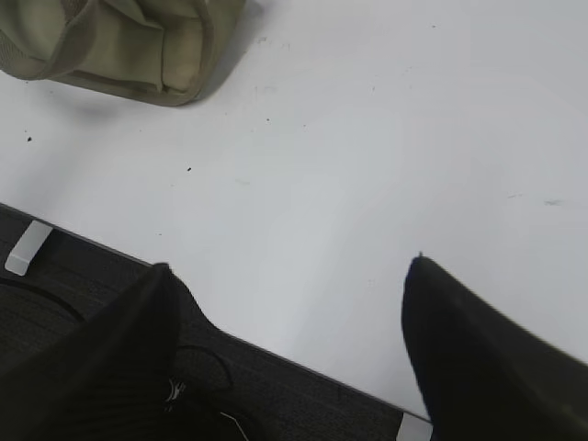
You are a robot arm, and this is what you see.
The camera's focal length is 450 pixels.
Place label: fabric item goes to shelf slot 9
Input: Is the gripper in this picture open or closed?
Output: The gripper is open, with a wide gap between its two dark fingers.
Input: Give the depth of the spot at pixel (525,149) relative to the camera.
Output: About 0.366 m
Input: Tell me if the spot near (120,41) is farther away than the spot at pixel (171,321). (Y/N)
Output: Y
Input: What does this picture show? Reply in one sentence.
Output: Two dark gripper fingers reach in over the edge of a white tabletop, with a khaki fabric item at the top left and a dark floor with cables below.
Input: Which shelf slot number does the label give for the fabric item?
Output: Shelf slot 9
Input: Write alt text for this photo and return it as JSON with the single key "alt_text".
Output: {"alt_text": "View from a gripper over a mostly bare white table, with a khaki fabric item in the top left corner"}
